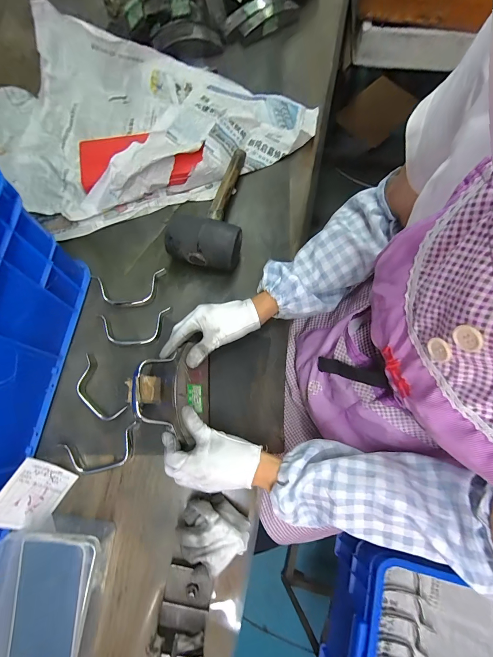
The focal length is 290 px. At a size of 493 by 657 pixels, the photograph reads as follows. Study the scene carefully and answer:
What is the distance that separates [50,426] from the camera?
1.355 ft

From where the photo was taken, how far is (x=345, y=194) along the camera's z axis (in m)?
1.551

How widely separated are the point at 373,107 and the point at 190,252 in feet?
5.117

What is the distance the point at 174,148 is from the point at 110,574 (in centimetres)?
67.5

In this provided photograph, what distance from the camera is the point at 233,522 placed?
350 millimetres

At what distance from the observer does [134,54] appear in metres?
0.566

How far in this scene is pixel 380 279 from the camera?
1.052ft

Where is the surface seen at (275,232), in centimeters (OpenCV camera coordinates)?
(4.9, -16.8, 54.7)

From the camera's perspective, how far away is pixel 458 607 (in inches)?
21.11

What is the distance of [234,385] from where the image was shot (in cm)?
44.0

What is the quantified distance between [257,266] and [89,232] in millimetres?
307

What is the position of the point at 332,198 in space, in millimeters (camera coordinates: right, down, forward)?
(416, -626, 1542)

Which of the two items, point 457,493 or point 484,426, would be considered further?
point 457,493

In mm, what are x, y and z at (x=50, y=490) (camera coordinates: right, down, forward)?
(-287, 239, 373)

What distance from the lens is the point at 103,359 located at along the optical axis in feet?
1.457

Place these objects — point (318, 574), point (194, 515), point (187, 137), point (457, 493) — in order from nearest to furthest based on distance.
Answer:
point (457, 493)
point (194, 515)
point (187, 137)
point (318, 574)

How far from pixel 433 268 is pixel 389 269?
50mm

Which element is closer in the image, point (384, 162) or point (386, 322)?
point (386, 322)

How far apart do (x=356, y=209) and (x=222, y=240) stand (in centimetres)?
19.4

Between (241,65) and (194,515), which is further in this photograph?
(241,65)

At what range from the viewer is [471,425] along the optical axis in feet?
0.760

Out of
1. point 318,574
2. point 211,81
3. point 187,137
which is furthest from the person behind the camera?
point 318,574

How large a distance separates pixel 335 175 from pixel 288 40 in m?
0.879
